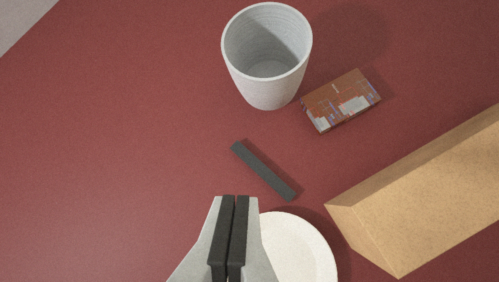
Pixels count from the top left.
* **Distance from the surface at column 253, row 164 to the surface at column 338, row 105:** 0.135 m
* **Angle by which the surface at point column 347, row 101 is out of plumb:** 90 deg
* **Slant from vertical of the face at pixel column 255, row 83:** 0 deg
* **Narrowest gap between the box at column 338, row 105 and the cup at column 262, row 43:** 0.009 m
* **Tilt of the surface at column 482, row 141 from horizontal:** 0 deg
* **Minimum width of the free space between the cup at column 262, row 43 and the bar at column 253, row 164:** 0.054 m
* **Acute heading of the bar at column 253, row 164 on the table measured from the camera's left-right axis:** 43 deg
